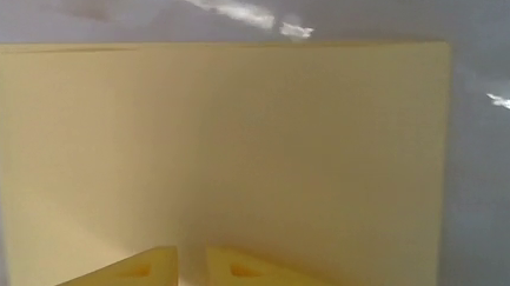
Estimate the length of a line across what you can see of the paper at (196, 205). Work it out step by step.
Real size: about 9.3 cm
Endpoints: (1, 207), (440, 204)
Size in pixels = sqrt((440 - 1)^2 + (207 - 204)^2) = 439 px
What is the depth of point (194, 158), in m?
0.090
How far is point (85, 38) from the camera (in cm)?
9.4
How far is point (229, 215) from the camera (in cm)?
9.0
